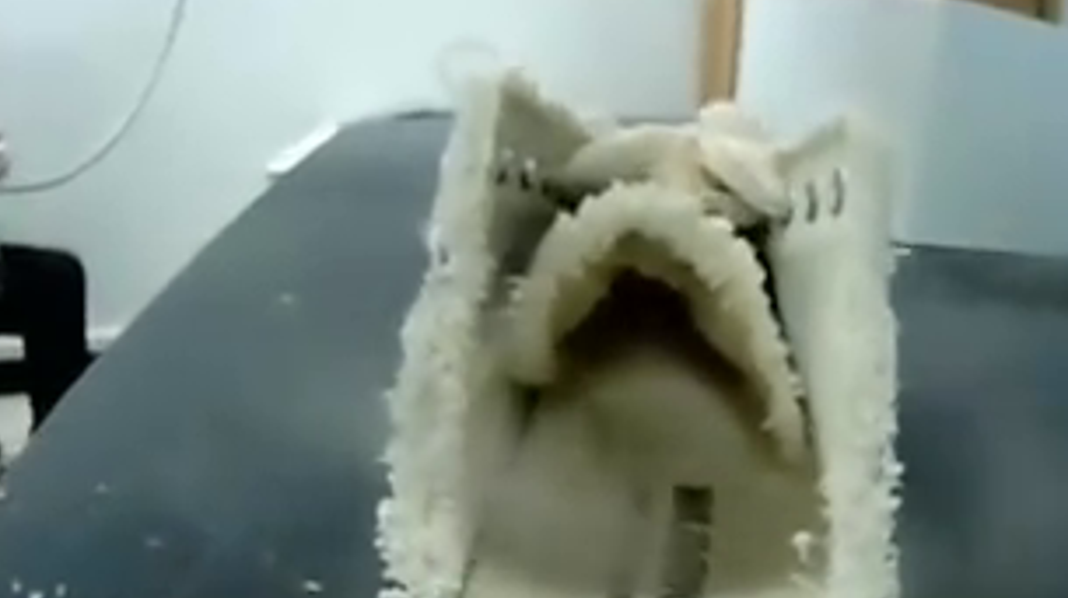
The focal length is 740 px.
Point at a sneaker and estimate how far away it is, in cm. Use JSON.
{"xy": [639, 449], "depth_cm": 15.3}
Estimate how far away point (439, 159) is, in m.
0.512
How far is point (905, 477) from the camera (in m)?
0.204
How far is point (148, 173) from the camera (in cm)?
141.3
